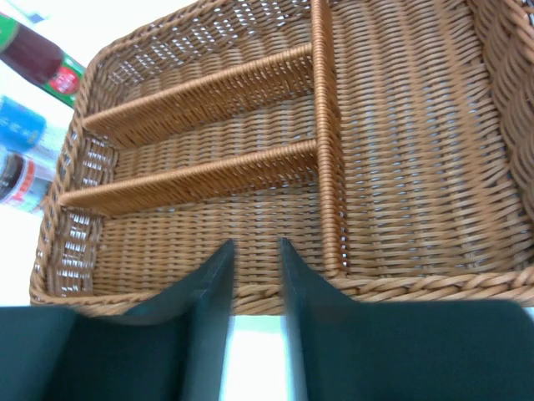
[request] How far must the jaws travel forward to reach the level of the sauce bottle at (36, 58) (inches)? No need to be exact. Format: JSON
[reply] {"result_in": 10}
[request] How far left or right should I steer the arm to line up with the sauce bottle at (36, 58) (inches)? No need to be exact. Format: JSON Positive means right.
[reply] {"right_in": -9}
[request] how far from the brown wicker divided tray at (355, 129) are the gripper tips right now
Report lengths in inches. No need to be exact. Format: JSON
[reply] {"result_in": 6}
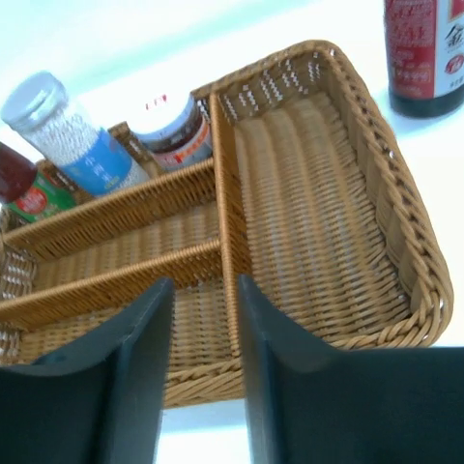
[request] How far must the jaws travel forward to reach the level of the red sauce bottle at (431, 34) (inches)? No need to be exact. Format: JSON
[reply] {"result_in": 8}
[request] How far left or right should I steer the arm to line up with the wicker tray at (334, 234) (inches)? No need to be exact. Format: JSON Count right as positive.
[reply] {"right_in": 4}
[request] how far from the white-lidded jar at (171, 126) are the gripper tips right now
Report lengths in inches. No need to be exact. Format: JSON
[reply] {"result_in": 8}
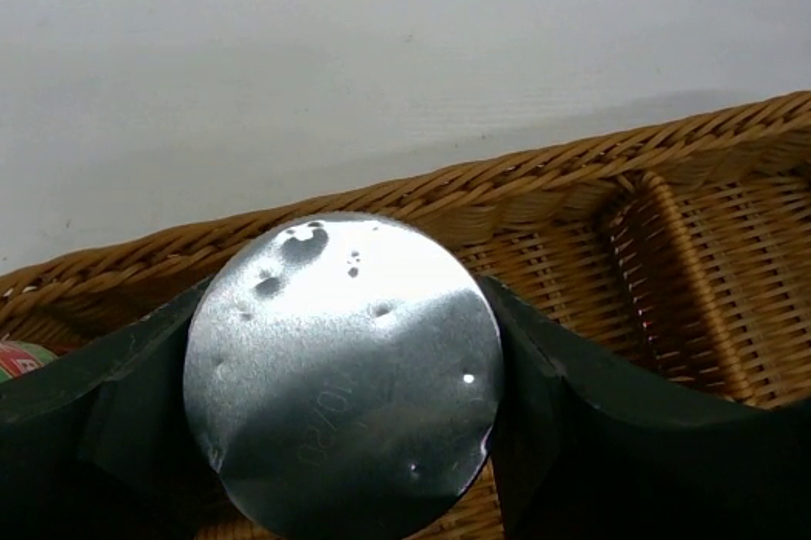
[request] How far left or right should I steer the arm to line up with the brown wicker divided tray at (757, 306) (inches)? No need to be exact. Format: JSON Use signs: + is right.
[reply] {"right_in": 7}
